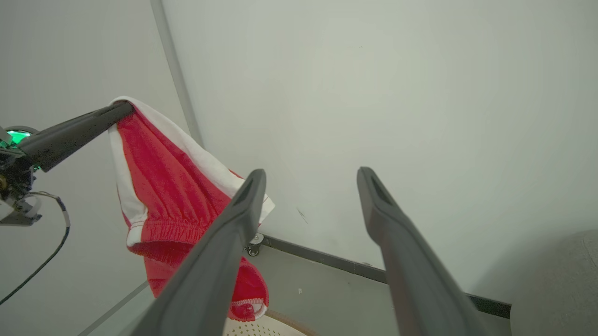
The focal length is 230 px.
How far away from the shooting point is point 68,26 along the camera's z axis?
1.490 feet

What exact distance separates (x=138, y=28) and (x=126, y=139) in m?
0.556

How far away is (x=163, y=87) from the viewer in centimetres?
64.3

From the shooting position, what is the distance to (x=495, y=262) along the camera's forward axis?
0.479 m

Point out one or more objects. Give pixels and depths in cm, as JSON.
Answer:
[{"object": "hanging garment", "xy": [168, 186], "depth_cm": 20.7}]

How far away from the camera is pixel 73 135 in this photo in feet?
0.556

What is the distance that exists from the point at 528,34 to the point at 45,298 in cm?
101.2

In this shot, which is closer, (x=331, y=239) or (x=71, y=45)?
(x=71, y=45)

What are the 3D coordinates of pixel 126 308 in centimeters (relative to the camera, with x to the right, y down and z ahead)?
(-47.5, 39.3, 61.5)

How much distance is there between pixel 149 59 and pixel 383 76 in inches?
23.22

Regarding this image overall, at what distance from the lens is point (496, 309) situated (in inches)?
20.52

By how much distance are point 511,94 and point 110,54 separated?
0.809 meters

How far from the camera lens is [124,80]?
55.8 centimetres

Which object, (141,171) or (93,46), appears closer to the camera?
(141,171)

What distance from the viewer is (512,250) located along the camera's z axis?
451 millimetres

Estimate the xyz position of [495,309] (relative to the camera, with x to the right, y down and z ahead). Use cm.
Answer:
(46.6, 34.1, 52.3)

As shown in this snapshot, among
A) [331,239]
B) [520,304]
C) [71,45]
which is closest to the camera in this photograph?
[520,304]

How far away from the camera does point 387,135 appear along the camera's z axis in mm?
477
